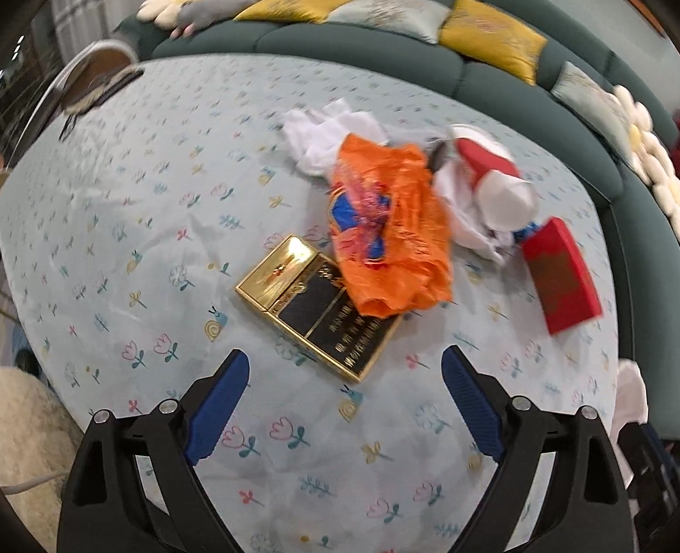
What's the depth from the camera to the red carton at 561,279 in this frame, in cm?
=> 16.2 centimetres.
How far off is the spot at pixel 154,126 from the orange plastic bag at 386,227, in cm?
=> 34.0 centimetres.
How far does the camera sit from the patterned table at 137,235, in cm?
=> 18.2 centimetres.
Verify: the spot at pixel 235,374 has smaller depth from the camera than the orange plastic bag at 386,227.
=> Yes.
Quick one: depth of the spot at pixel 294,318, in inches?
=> 6.0 inches.
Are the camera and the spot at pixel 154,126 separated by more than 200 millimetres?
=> Yes.
